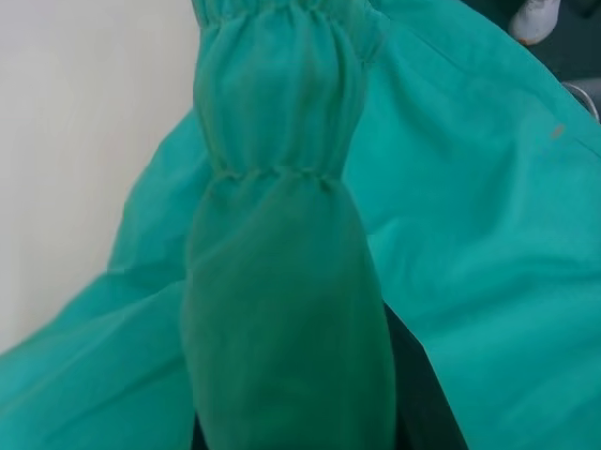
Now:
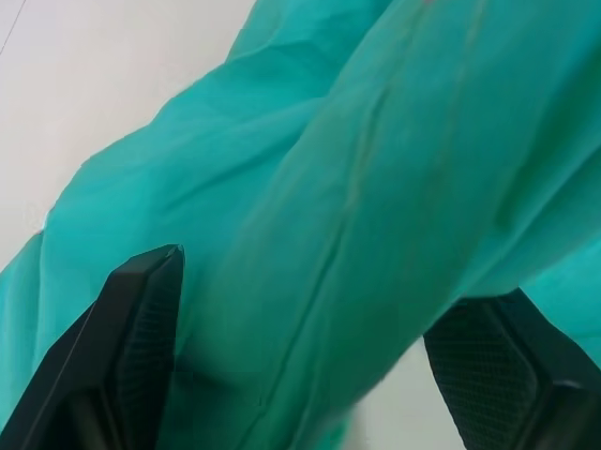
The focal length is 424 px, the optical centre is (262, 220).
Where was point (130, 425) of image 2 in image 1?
on the gripper
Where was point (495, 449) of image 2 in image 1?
on the gripper
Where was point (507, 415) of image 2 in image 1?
on the gripper
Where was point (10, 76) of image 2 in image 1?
out of view
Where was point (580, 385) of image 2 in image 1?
on the gripper
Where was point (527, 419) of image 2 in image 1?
on the gripper
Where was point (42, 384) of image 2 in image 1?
on the gripper
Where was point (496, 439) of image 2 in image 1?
on the gripper
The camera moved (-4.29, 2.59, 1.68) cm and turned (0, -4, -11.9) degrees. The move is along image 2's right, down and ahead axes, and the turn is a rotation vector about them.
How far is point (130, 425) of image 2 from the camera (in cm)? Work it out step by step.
In image 1: it moves with the camera, so can't triangulate
Depth by eye ≈ 6.5 cm
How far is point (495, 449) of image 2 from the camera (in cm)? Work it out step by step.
In image 1: it moves with the camera, so can't triangulate
Depth by eye ≈ 6.7 cm
